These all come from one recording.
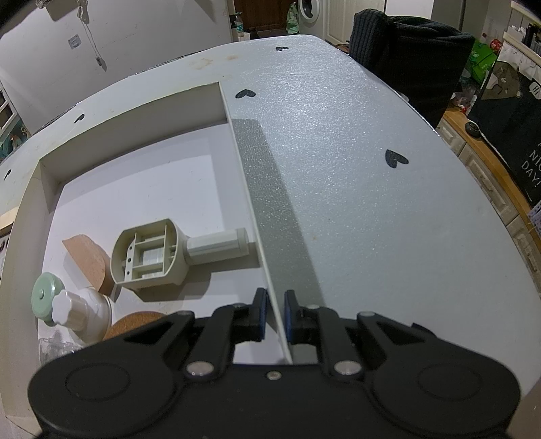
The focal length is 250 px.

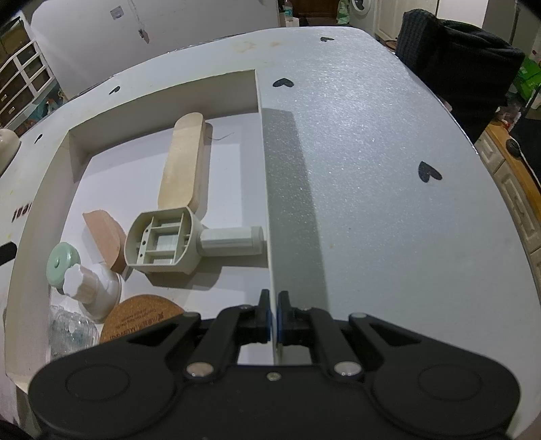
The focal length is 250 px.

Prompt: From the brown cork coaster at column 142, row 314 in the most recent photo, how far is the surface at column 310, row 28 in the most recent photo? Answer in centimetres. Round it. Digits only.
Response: 56

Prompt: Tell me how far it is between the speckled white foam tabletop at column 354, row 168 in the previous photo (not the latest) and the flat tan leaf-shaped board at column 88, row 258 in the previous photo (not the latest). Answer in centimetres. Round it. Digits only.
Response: 26

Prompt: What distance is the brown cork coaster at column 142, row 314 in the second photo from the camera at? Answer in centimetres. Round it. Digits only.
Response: 16

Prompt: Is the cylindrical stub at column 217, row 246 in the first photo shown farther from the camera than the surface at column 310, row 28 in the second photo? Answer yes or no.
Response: No

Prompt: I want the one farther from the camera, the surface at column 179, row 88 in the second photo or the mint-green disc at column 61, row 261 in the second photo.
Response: surface at column 179, row 88 in the second photo

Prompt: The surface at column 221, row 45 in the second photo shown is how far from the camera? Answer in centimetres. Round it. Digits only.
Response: 38

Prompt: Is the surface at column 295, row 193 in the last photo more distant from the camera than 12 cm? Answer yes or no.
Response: Yes

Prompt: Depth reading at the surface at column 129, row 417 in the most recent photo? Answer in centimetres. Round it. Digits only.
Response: 3

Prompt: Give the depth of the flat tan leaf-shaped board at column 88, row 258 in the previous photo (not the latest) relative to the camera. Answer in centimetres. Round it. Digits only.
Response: 17

